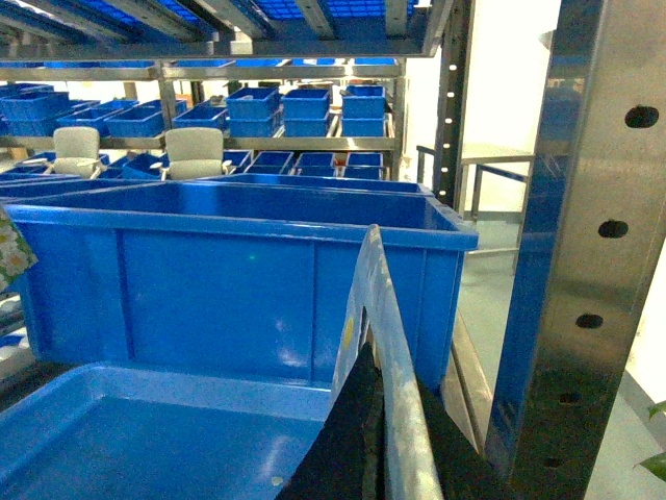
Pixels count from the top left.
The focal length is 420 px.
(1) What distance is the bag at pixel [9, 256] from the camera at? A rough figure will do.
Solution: The depth is 34 cm.
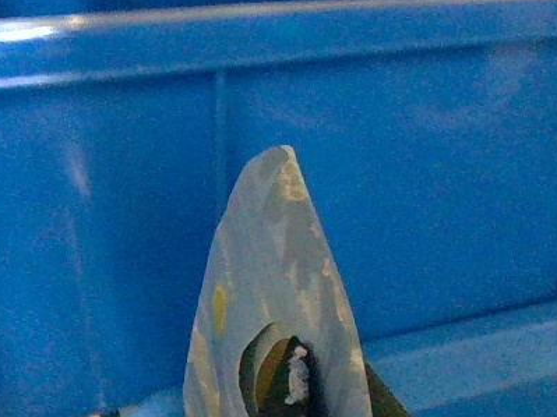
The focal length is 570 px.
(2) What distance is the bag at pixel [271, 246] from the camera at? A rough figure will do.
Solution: The depth is 11 cm.
